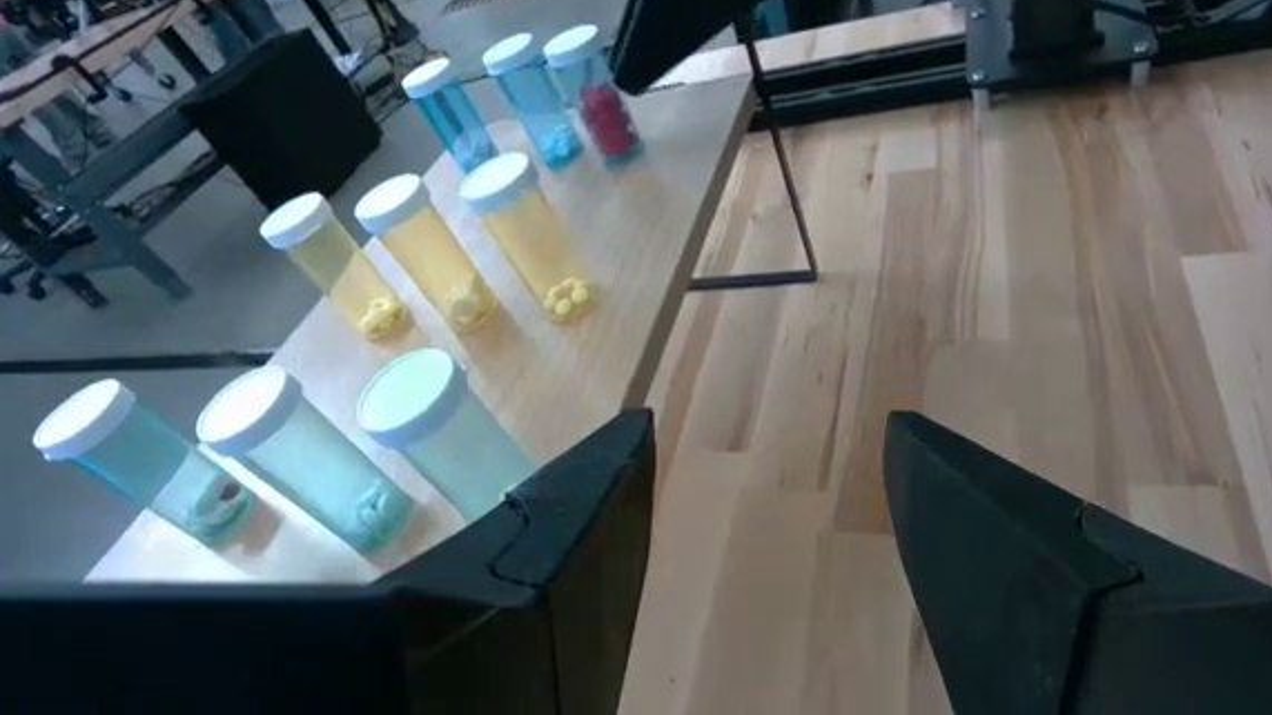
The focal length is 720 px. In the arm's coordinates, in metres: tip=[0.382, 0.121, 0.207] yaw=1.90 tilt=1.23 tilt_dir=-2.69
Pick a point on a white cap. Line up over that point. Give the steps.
White cap: at (85, 417)
Spot straight below the gripper: below the picture
Gap right in the picture ≈ -0.215 m
Gap up in the picture ≈ 0.072 m
Picture right, in the arm's axes = (cos(yaw), sin(yaw)) = (cos(1.90), sin(1.90)) = (-0.323, 0.946)
Picture up, in the arm's axes = (-sin(yaw), cos(yaw)) = (-0.946, -0.323)
Move = gap right * picture right + gap up * picture up = -0.215 * (-0.323, 0.946) + 0.072 * (-0.946, -0.323) = (0.001, -0.227) m
Goal = tip + move = (0.382, 0.121) + (0.001, -0.227) = (0.383, -0.106) m
Distance to move = sqrt(0.001^2 + (-0.227)^2) = 0.227 m
Lined up before the move (within 0.02 m)? 0.227 >= 0.02, so no
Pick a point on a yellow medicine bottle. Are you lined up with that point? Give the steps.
Yellow medicine bottle: at (397, 217)
Spot straight below the gripper: below the picture
Gap right in the picture ≈ -0.135 m
Gap up in the picture ≈ 0.146 m
Picture right, in the arm's axes = (cos(yaw), sin(yaw)) = (cos(1.90), sin(1.90)) = (-0.323, 0.946)
Picture up, in the arm's axes = (-sin(yaw), cos(yaw)) = (-0.946, -0.323)
Move = gap right * picture right + gap up * picture up = -0.135 * (-0.323, 0.946) + 0.146 * (-0.946, -0.323) = (-0.095, -0.175) m
Goal = tip + move = (0.382, 0.121) + (-0.095, -0.175) = (0.287, -0.054) m
Distance to move = sqrt((-0.095)^2 + (-0.175)^2) = 0.199 m
Lined up (within 0.02 m)? 0.199 >= 0.02, so no
